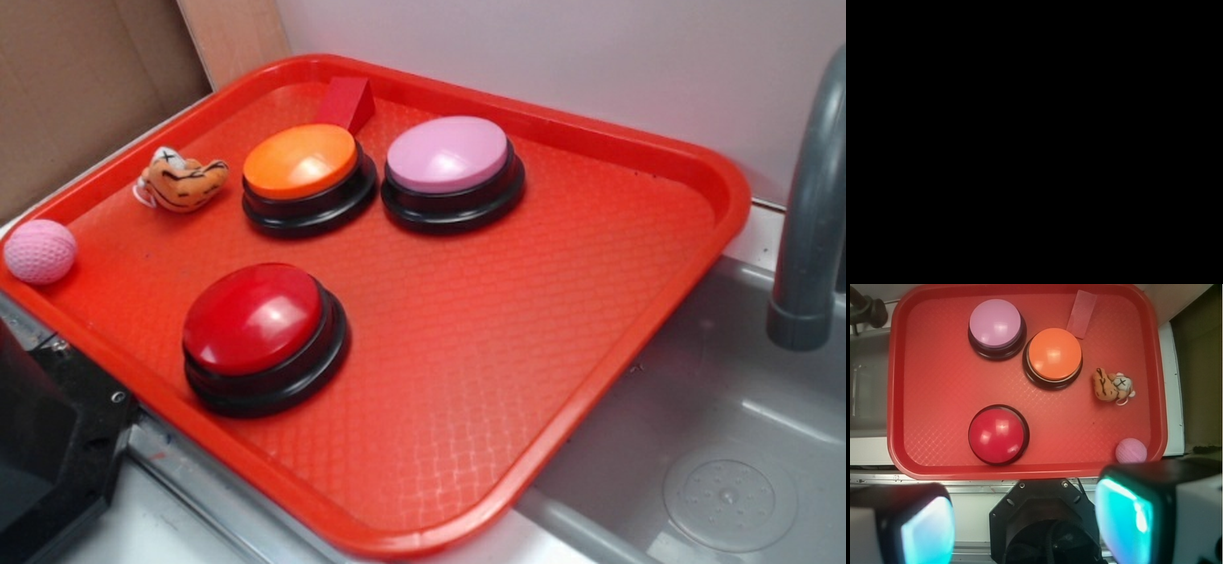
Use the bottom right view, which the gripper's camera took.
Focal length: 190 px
The estimated width of the red-topped button seen at (997, 434) is 0.082 meters.
